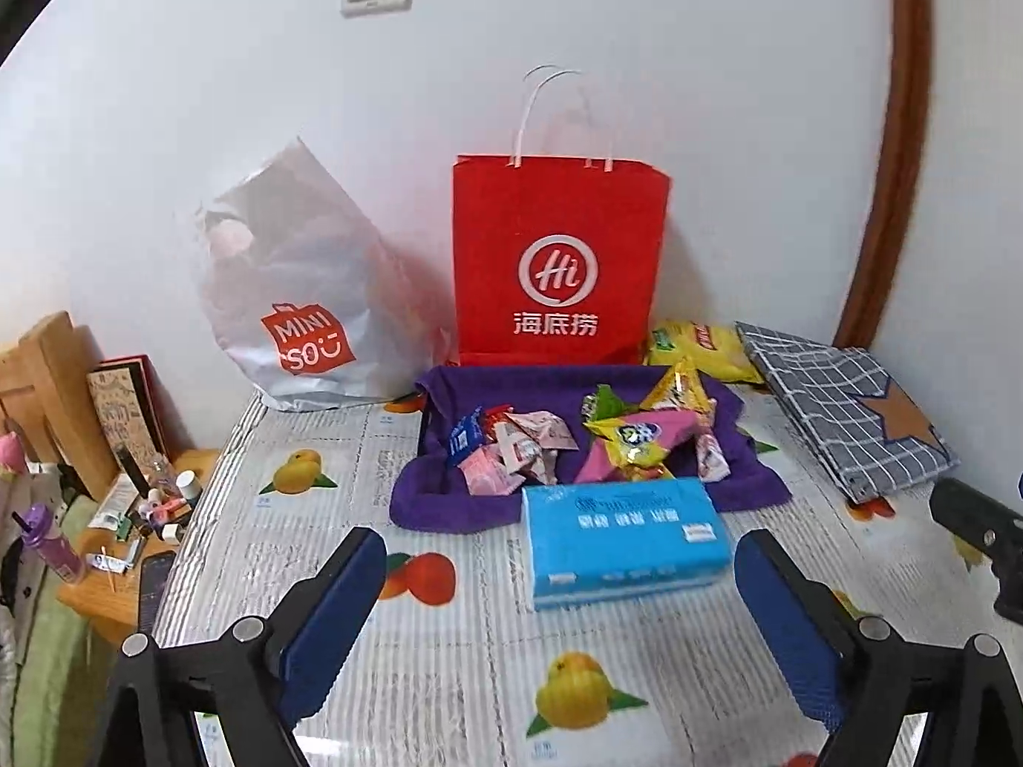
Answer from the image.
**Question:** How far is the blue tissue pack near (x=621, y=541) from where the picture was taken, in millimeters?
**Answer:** 322 millimeters or so.

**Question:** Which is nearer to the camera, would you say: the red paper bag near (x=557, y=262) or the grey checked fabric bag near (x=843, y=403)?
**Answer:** Going with the red paper bag.

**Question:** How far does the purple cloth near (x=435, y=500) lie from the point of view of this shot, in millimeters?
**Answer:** It's 368 millimeters away.

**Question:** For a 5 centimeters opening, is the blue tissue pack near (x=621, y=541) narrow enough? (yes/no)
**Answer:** no

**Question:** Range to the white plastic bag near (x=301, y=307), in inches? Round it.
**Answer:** 16 inches.

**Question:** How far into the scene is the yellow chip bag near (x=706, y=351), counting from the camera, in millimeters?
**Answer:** Roughly 604 millimeters from the viewpoint.

